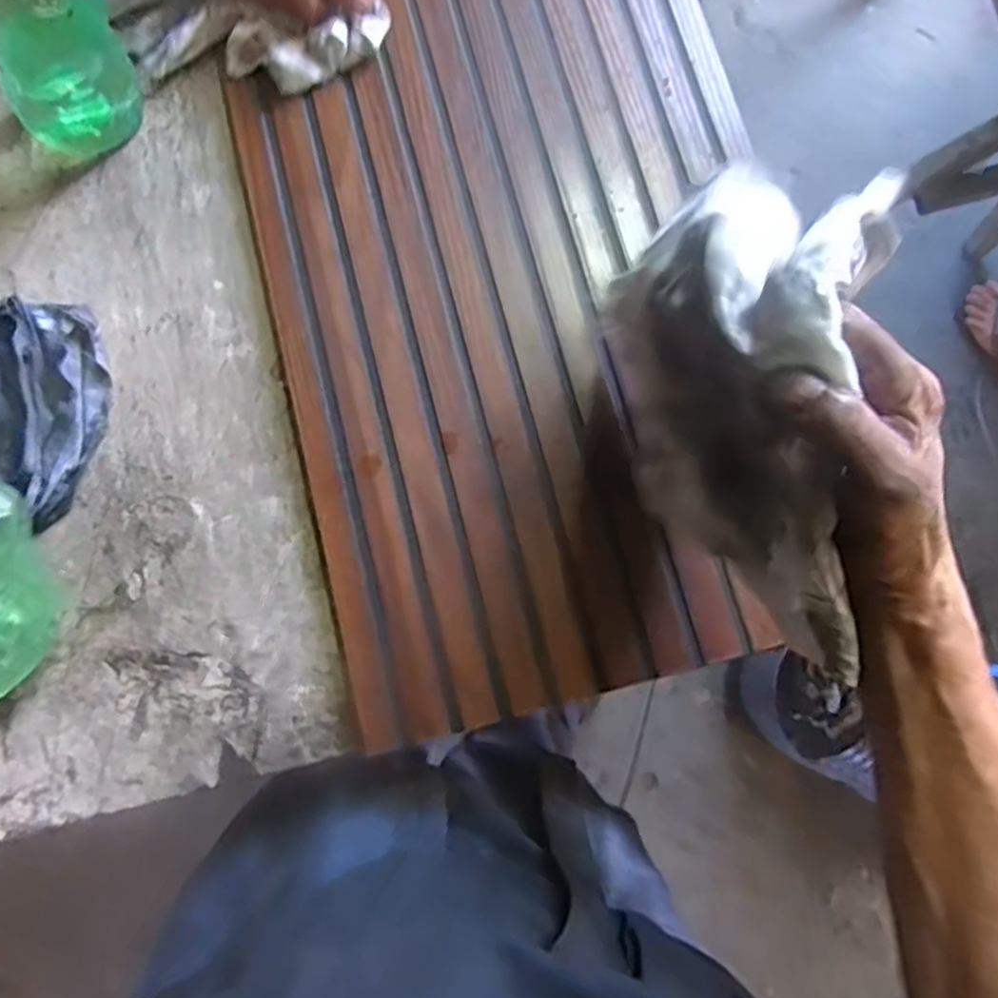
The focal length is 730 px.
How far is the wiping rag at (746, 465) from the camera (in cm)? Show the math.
Opposite edges: (889, 169), (839, 691)
Real span ~ 28.0 cm
Span in pixels = sqrt((889 - 839)**2 + (691 - 169)**2) = 524 px
Distance = focal length * real span / span in pixels = 730 * 28.0 / 524 = 39.0 cm
